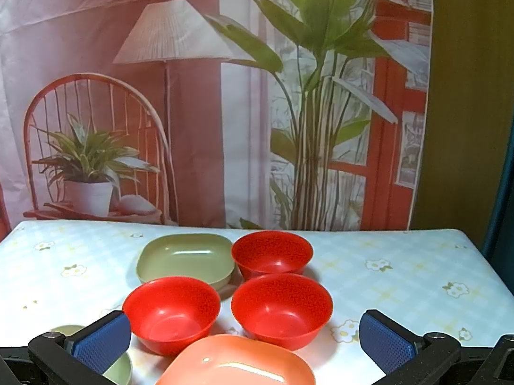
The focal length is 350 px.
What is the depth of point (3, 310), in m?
0.449
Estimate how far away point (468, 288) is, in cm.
47.5
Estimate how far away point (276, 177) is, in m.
0.703
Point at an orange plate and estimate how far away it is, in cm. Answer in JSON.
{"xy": [220, 371], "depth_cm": 36.1}
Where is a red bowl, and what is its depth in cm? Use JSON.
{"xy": [283, 309], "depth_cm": 44.6}
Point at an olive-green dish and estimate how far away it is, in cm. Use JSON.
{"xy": [202, 256], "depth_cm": 57.5}
